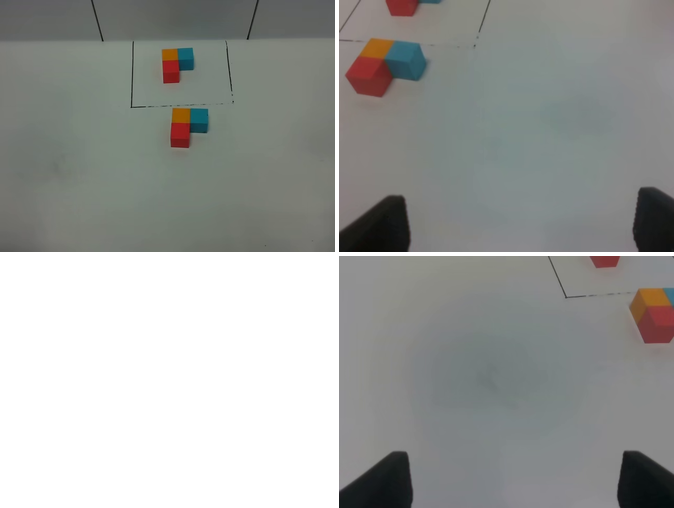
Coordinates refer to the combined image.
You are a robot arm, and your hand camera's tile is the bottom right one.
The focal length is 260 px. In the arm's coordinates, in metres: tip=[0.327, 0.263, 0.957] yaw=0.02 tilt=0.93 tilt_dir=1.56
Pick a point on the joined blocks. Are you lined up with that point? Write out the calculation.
Joined blocks: at (655, 322)
Where the gripper would land if it went straight down: (497, 504)
Offset right in the image: about 0.260 m
Offset up in the image: about 0.276 m
Image right, in the arm's axes = (cos(yaw), sin(yaw)) = (cos(0.02), sin(0.02)) = (1.000, 0.020)
Image up, in the arm's axes = (-sin(yaw), cos(yaw)) = (-0.020, 1.000)
Move = offset right * image right + offset up * image up = 0.260 * (1.000, 0.020) + 0.276 * (-0.020, 1.000) = (0.254, 0.281) m
New position = tip + move = (0.327, 0.263) + (0.254, 0.281) = (0.581, 0.544) m
Distance to move = sqrt(0.254^2 + 0.281^2) = 0.379 m
Lined up (within 0.02 m)? 0.379 >= 0.02, so no
